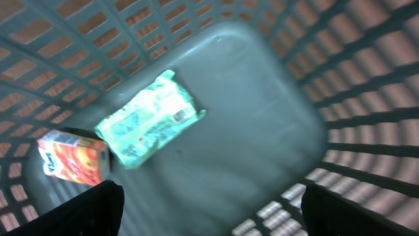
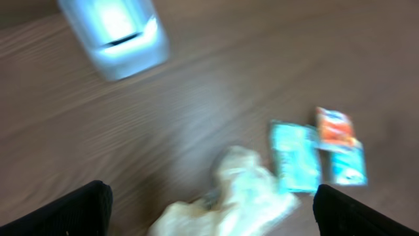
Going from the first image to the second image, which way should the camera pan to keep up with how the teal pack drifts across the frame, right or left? right
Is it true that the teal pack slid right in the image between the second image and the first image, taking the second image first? no
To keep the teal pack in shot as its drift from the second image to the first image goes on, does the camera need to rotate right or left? left
